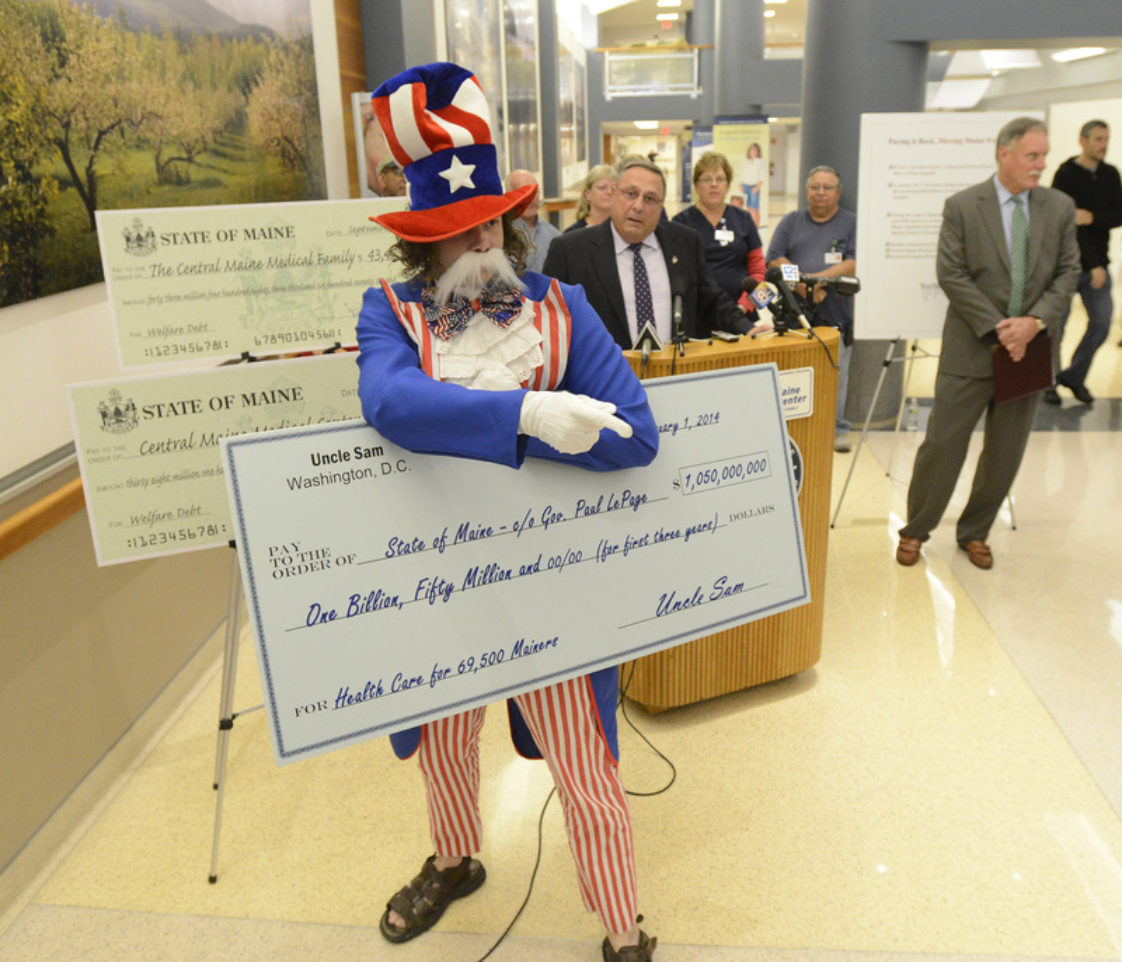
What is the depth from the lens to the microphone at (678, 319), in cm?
244.1
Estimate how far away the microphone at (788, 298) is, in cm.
269.5
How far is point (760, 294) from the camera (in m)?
2.68
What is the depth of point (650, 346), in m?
2.39
